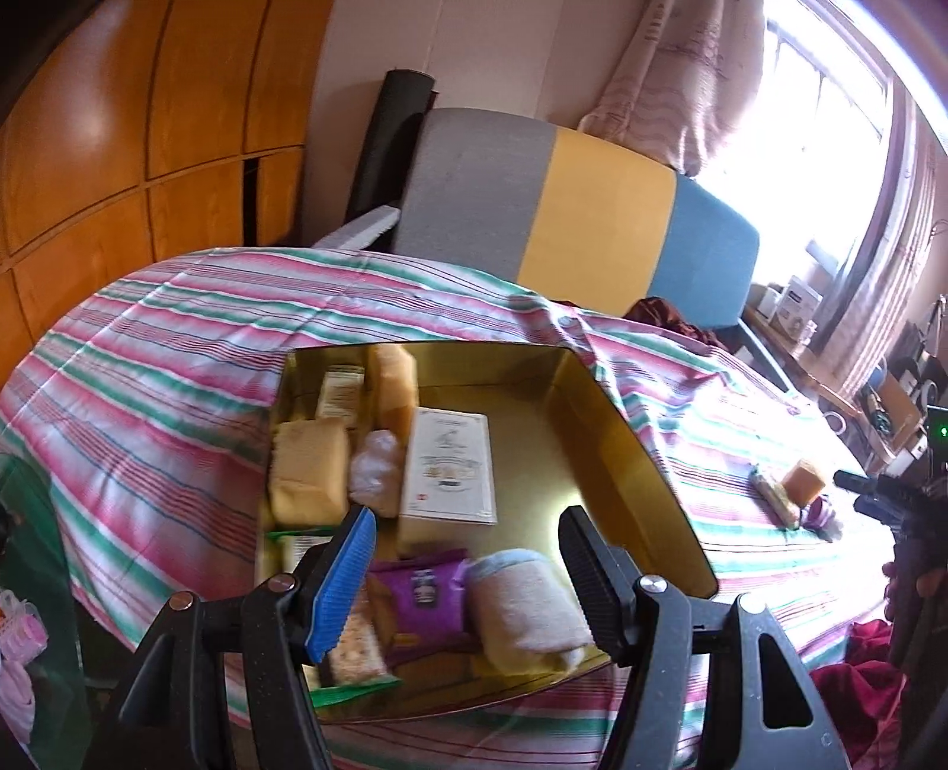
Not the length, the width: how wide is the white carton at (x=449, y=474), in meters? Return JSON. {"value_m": 0.05}
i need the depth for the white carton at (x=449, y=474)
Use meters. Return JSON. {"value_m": 0.21}
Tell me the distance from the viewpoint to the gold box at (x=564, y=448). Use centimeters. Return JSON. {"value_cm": 33}
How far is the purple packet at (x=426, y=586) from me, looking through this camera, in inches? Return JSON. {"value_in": 7}
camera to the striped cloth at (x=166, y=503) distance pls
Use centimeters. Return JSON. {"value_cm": 20}
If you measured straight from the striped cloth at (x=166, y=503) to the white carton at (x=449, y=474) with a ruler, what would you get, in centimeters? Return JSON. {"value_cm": 22}
